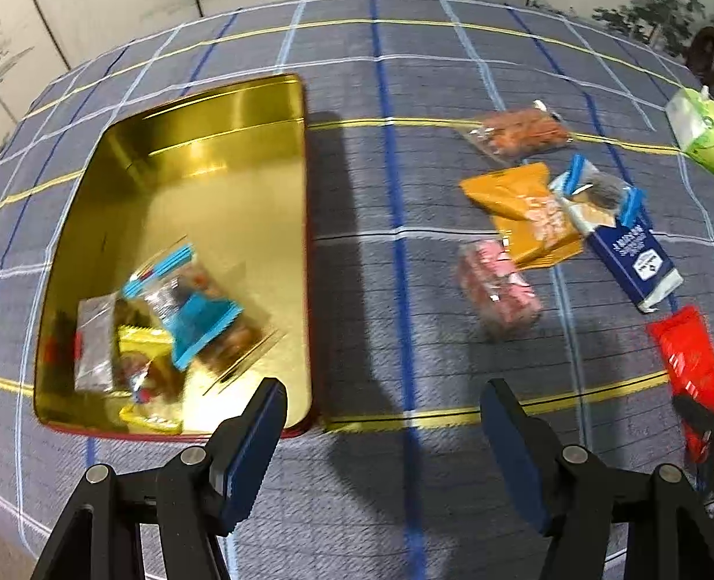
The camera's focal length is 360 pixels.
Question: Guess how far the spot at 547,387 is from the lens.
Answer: 0.174 metres

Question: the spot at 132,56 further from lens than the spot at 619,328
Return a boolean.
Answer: true

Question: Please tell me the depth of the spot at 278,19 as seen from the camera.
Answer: 0.372 metres

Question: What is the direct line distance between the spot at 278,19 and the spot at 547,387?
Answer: 0.513 metres

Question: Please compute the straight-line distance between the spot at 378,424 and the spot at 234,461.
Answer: 0.110 metres

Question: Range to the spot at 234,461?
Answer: 0.074 metres

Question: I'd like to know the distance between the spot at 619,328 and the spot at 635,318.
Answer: 0.017 metres

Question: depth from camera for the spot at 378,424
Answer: 0.172 metres

